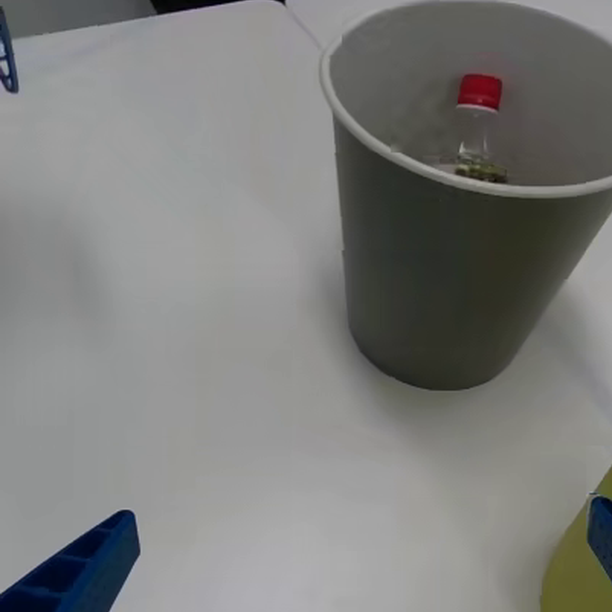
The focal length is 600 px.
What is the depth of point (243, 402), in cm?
47.3
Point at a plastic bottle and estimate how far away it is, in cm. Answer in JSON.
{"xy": [478, 130], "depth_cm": 44.1}
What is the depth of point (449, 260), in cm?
34.9
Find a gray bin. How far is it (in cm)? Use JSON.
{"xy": [458, 257], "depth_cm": 34.5}
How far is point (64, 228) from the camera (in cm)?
55.9
